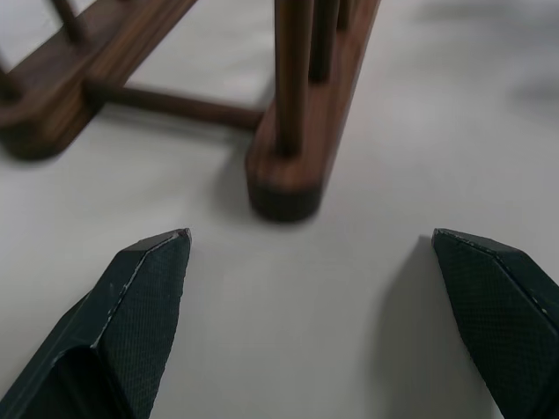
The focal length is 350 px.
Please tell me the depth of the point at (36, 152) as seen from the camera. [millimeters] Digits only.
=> 125
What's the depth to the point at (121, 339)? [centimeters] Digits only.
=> 6.1
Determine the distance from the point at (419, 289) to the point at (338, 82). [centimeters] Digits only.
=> 7.7
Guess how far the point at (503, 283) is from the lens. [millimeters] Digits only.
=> 69
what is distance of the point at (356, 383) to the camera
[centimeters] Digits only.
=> 8.2
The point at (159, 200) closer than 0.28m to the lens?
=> yes
